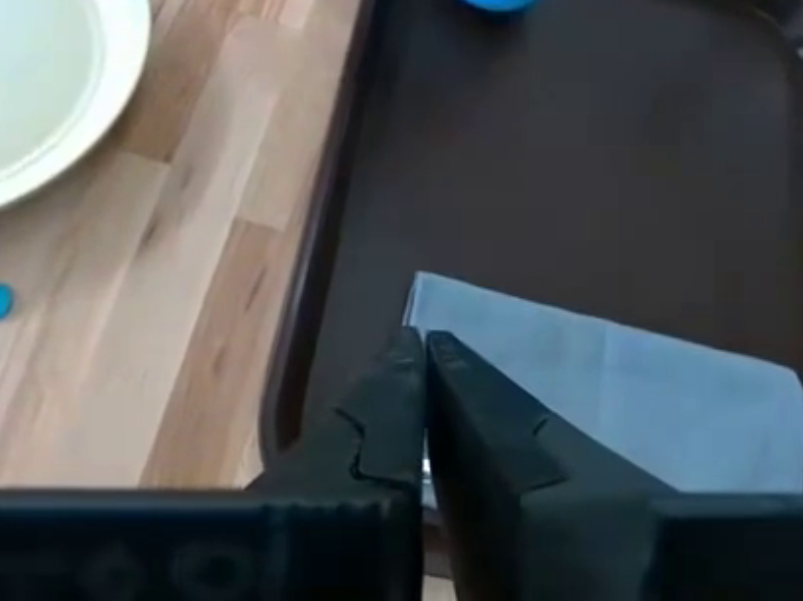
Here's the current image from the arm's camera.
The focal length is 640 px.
Question: In this wrist-cam shot, is the napkin at (625, 393) on the left or the right side of the fingers?
Answer: That's right.

Question: From the tips of the fingers, how far forward along the approach axis is the napkin at (625, 393)? Round it.
Answer: 8 inches forward.

Question: In the end effector frame, what up/down move lines me up with the napkin at (625, 393)? Round it.
Answer: Jog 6 inches down.

